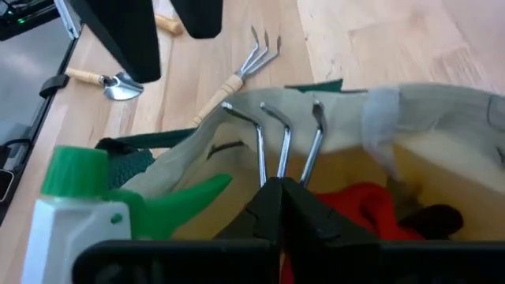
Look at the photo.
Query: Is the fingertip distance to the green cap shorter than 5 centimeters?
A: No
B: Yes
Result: A
